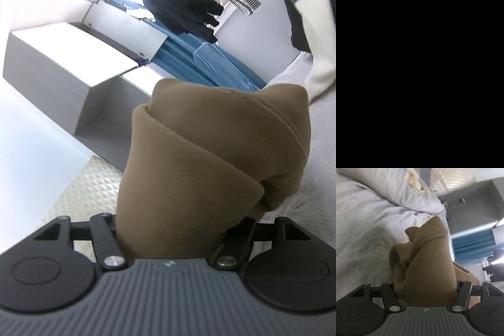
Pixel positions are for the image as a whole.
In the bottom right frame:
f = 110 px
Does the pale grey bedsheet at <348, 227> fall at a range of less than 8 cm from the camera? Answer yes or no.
No
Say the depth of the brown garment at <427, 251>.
9.0 cm
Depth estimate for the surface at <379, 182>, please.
24.6 cm
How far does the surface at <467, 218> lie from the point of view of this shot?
145.6 cm
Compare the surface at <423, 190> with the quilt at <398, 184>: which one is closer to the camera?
The quilt at <398, 184>
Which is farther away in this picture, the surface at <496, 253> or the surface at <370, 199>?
The surface at <496, 253>
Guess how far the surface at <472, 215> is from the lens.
141.8 cm
